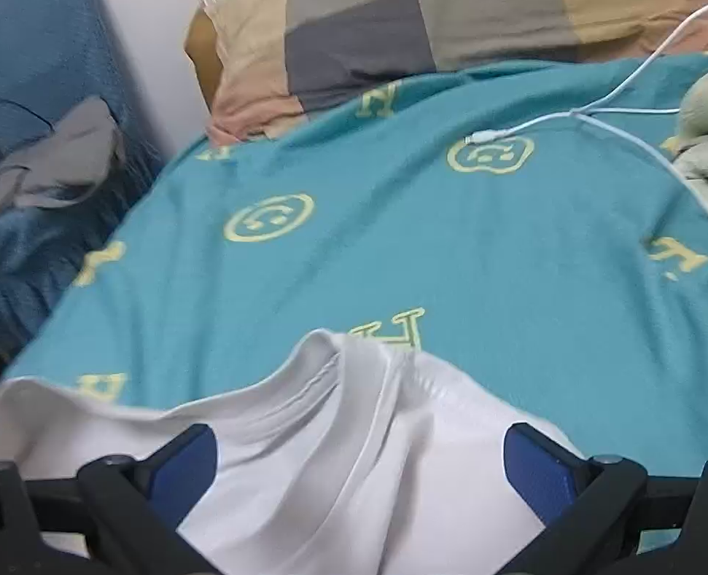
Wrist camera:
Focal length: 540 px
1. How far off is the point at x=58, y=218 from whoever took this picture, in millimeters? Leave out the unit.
742
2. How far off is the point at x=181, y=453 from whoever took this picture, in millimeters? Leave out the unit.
108
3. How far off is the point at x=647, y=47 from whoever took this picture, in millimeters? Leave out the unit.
481
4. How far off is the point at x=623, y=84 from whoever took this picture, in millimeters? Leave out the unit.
403
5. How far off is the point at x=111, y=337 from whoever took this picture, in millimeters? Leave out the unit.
309
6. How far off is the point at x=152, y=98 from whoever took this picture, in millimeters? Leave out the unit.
1036
